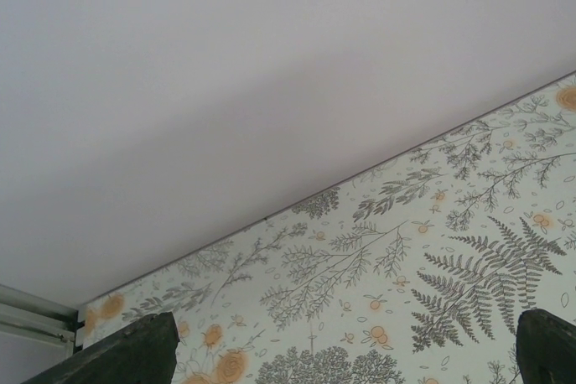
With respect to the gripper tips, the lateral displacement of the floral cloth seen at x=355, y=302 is 1.2 cm to the right.
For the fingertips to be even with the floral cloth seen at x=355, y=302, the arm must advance 19.5 cm.
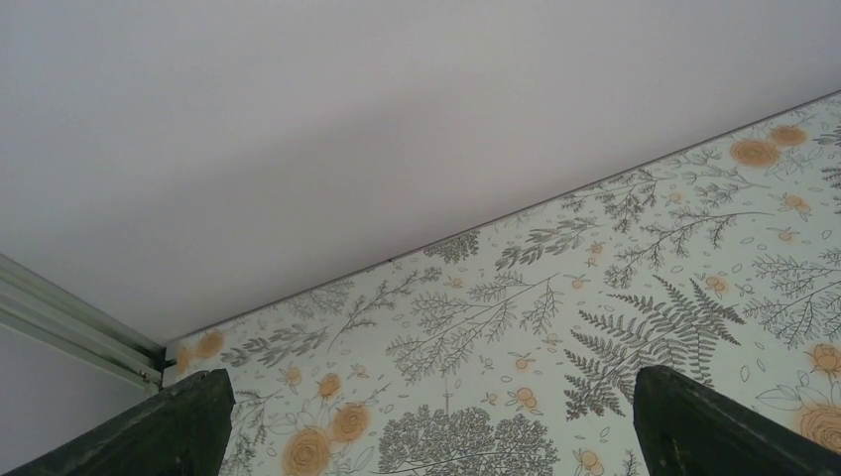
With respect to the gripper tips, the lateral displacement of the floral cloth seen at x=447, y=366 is 1.7 cm to the right.
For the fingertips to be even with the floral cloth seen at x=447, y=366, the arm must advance 20.6 cm.
